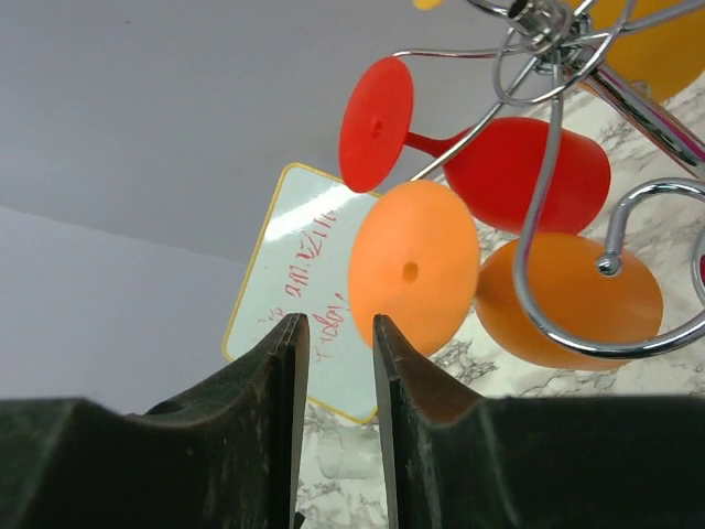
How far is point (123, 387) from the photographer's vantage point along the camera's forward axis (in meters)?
0.836

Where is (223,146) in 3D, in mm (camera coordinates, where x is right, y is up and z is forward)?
(-208, 190, 673)

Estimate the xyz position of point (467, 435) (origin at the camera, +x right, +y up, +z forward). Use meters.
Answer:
(0.009, -0.014, 0.035)

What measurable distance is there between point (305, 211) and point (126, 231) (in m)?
0.478

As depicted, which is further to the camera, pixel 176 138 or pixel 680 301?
pixel 176 138

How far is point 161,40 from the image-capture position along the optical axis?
1.624ft

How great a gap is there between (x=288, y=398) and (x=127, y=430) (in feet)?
0.216

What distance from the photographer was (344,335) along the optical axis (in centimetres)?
68.5

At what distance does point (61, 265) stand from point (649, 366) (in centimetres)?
98.2

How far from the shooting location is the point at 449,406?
0.072 metres

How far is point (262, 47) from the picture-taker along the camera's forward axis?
513 millimetres

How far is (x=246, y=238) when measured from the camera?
956mm

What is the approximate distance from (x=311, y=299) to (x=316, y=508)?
0.416 meters

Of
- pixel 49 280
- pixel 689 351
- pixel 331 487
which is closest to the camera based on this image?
pixel 689 351

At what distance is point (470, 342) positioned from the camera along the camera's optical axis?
587mm

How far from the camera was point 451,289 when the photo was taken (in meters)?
0.158

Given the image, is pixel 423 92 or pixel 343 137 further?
pixel 423 92

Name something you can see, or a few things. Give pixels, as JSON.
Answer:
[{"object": "orange wine glass", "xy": [413, 270]}]
